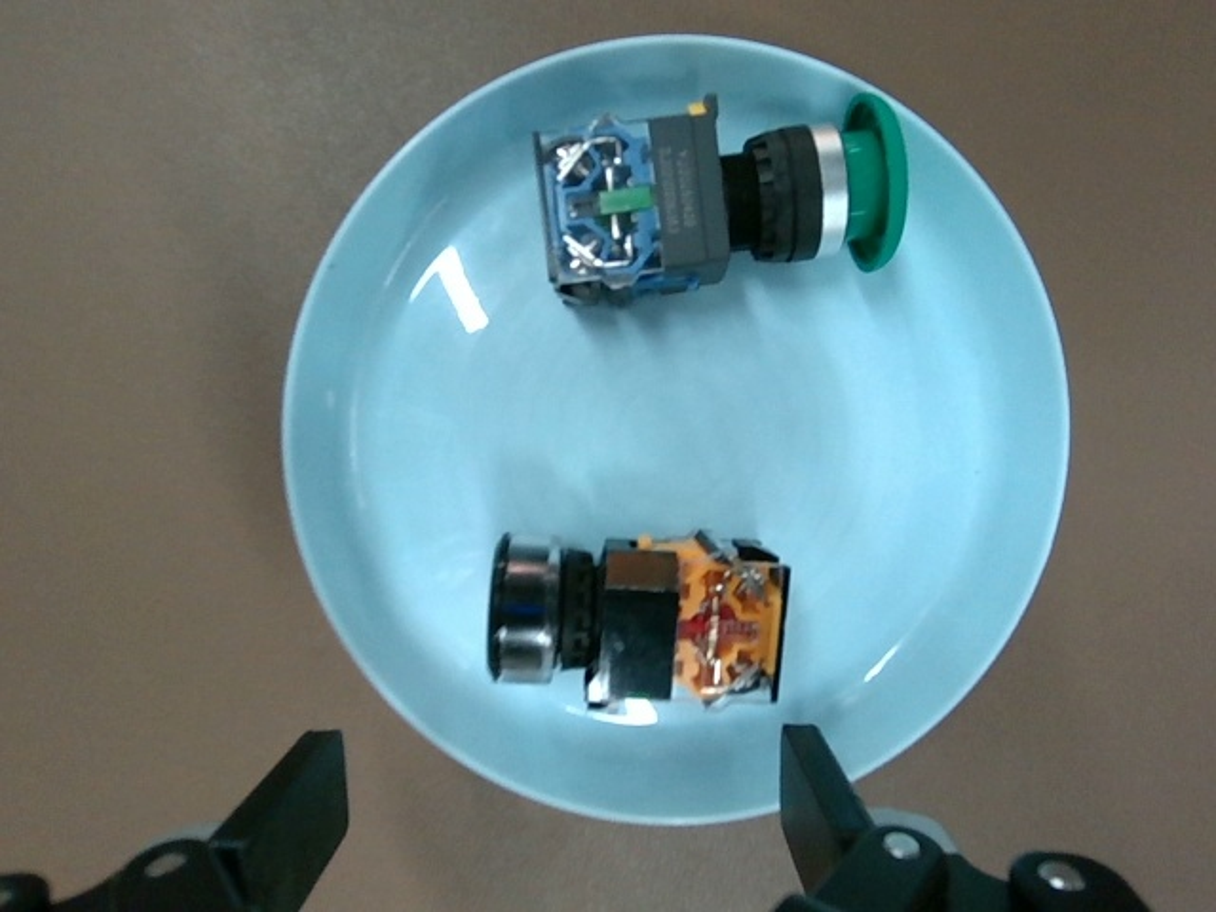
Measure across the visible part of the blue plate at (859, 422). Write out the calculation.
True size ≈ 18.4 cm
Edges: (284, 429), (1066, 429)
Size in pixels = 1066 - 284 = 782 px
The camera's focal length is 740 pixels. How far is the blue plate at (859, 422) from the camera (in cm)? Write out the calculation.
Distance = focal length · true size / size in pixels = 740 · 18.4 / 782 = 17.4 cm
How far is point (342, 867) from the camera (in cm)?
19.8
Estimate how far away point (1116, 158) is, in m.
0.188
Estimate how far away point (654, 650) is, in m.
0.164
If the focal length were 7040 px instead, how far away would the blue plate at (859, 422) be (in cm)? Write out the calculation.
Distance = focal length · true size / size in pixels = 7040 · 18.4 / 782 = 165.6 cm
